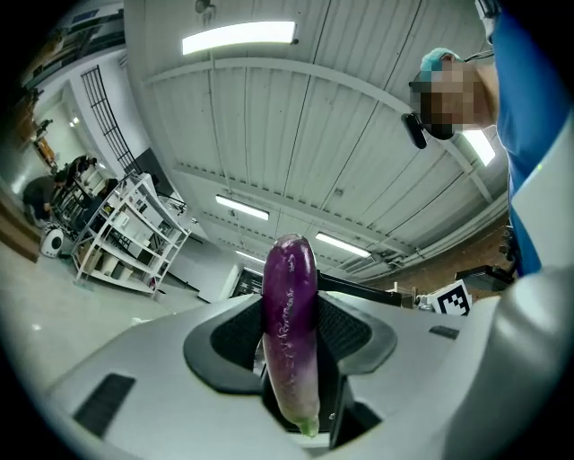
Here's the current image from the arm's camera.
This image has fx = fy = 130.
Measured from the camera, the closer of the surface at (195, 146) and the surface at (324, 115) is the surface at (324, 115).
Measured from the camera, the eggplant at pixel (290, 332) is nine centimetres away.
Looking through the camera, the surface at (259, 178) is about two hundred thirty-one centimetres away.
The depth at the surface at (326, 111) is one hundred twenty centimetres.
From the lens, the surface at (178, 217) is about three hundred twenty-four centimetres away.
The distance from the camera to the surface at (169, 155) comes out to two hundred twenty-two centimetres.
Measured from the camera, the surface at (298, 221) is three hundred two centimetres away.
